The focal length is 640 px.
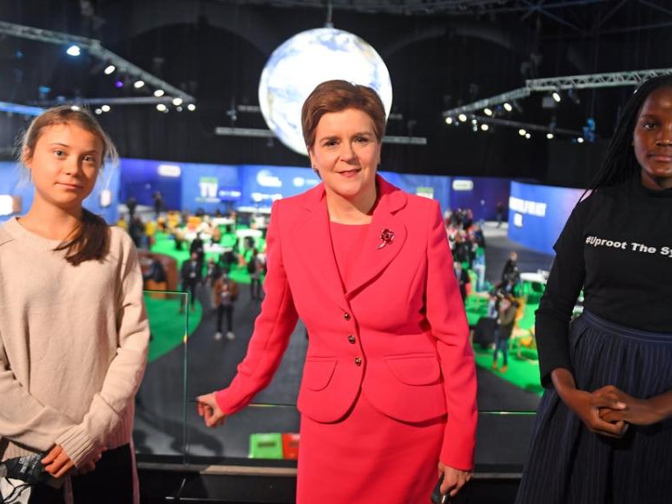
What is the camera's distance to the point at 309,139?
1539 mm

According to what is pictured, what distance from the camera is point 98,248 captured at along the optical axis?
5.33 ft

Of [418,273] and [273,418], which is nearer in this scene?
[418,273]

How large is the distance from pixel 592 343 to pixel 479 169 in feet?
69.4

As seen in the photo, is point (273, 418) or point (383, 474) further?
point (273, 418)

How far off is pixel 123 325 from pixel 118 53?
17831 millimetres

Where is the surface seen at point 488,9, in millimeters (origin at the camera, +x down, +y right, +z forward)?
(-6671, 4195, 17377)

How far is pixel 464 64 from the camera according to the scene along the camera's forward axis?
1914cm

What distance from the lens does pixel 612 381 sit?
1.33 meters

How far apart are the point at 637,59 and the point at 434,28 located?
5604mm

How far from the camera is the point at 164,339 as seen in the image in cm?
342

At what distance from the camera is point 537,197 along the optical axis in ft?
57.0

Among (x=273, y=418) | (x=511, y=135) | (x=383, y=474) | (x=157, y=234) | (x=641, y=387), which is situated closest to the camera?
(x=641, y=387)

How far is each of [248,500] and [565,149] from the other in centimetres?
1631

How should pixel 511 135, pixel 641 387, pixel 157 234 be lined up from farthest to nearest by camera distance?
pixel 511 135
pixel 157 234
pixel 641 387

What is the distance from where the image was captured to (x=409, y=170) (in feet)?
68.9

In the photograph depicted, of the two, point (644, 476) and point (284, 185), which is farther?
point (284, 185)

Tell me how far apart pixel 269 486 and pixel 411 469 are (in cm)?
105

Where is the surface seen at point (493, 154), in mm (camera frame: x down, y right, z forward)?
(-3398, 5469, 22018)

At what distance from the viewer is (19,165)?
1753mm

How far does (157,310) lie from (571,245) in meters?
1.89

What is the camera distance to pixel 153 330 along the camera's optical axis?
3.33 metres

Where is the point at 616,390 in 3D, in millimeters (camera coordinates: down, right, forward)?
(276, 558, 1248)
